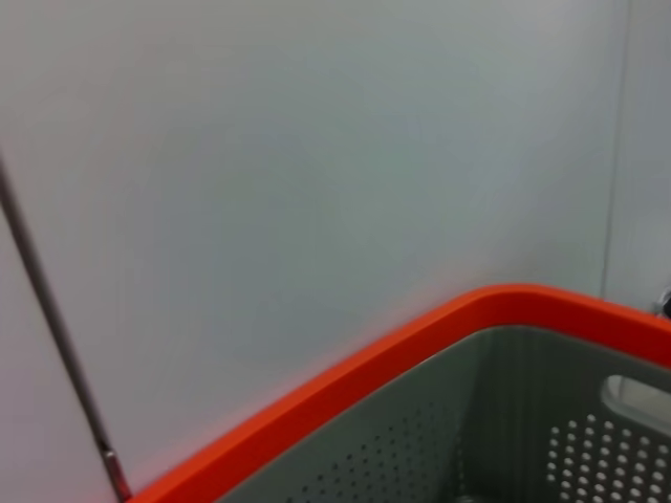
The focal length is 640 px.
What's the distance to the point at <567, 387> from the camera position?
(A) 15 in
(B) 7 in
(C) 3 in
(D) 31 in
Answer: (A) 15 in
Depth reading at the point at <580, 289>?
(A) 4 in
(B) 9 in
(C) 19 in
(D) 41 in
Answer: (C) 19 in
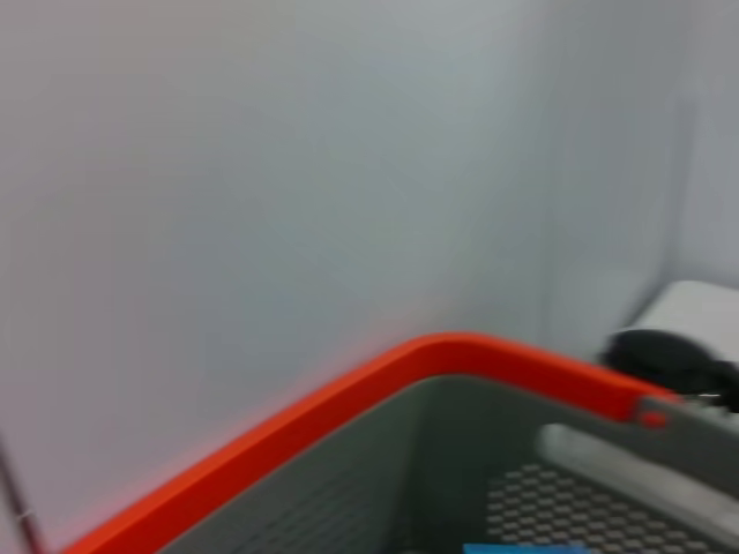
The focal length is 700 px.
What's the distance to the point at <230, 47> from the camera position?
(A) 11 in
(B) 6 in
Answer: (A) 11 in
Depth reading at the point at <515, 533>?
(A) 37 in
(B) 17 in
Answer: (B) 17 in
